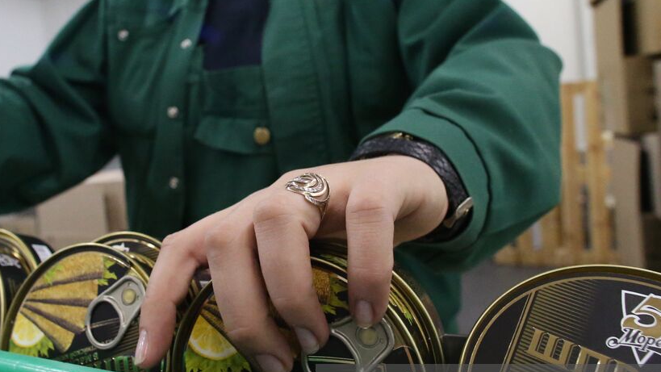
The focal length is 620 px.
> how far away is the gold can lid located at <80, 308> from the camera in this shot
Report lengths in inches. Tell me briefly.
The gold can lid located at <80, 308> has a depth from the camera of 13.9 inches.
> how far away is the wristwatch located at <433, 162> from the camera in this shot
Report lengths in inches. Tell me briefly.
The wristwatch located at <433, 162> has a depth from the camera of 12.9 inches.
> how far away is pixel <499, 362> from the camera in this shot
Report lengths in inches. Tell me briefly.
Pixel <499, 362> has a depth from the camera of 10.6 inches.
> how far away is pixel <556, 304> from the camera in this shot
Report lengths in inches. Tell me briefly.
Pixel <556, 304> has a depth from the camera of 10.5 inches.
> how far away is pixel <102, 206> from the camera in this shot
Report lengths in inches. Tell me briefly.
Pixel <102, 206> has a depth from the camera of 51.9 inches.
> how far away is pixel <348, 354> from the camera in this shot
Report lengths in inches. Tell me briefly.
Pixel <348, 354> has a depth from the camera of 11.2 inches.
